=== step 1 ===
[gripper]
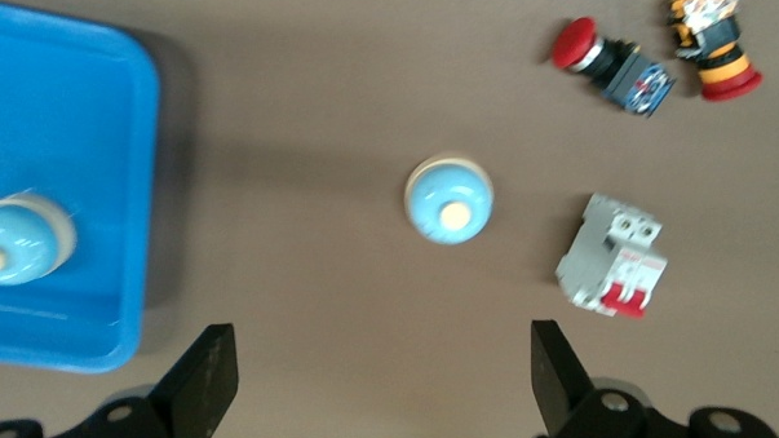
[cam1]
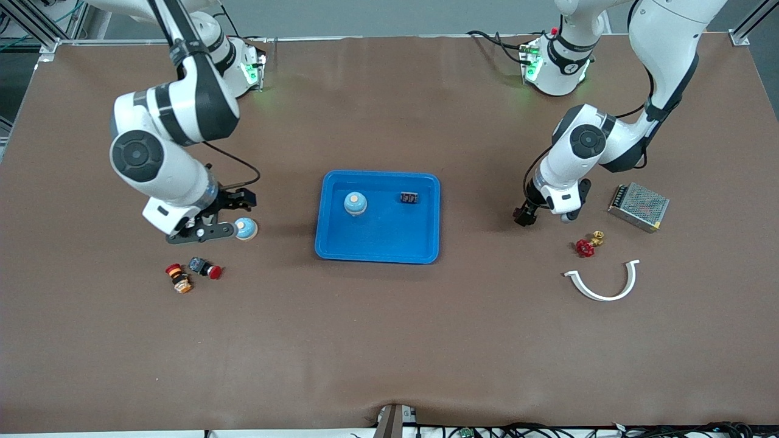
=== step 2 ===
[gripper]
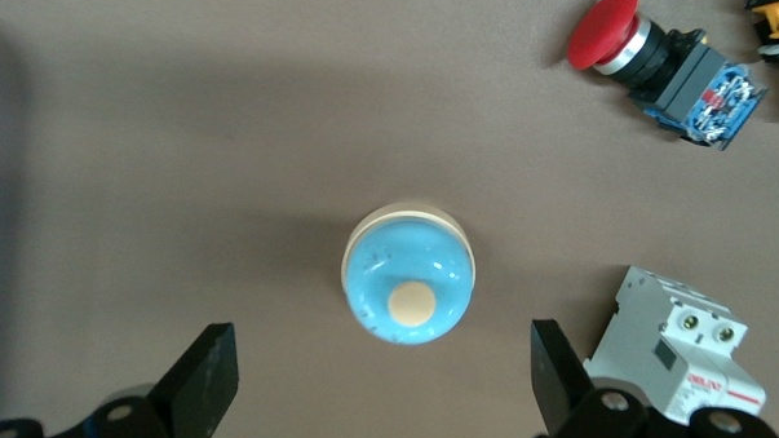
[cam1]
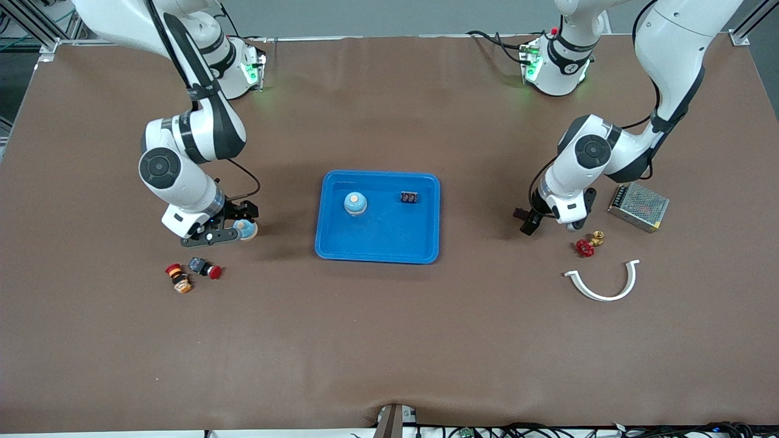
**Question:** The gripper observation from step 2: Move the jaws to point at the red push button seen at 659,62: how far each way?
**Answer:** 11.2 centimeters right, then 9.0 centimeters up

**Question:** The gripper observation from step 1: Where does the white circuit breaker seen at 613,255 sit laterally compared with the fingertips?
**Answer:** 14.6 centimeters right

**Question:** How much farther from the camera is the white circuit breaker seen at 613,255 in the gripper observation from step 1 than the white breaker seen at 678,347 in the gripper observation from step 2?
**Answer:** 12.6 centimeters

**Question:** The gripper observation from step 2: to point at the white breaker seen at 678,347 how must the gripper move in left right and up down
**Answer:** 12.2 centimeters right, then 3.0 centimeters down

